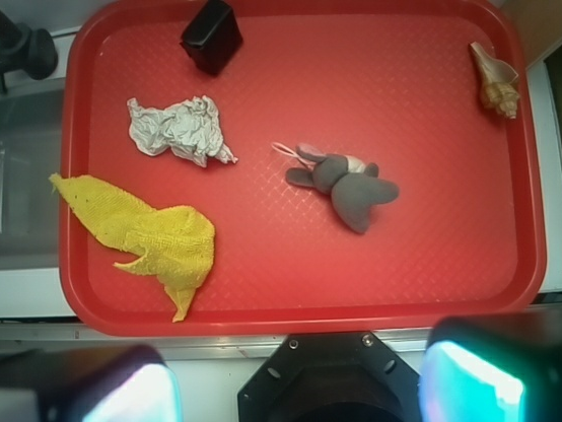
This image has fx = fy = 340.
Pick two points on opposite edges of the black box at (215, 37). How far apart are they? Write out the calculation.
Actual size ≈ 4.4 cm
Edge pixels: (193, 19), (234, 53)
Apparent size = sqrt((234 - 193)^2 + (53 - 19)^2) = 53 px
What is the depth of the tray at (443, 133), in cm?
29.1
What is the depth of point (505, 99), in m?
0.272
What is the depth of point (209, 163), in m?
0.282
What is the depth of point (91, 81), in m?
0.284
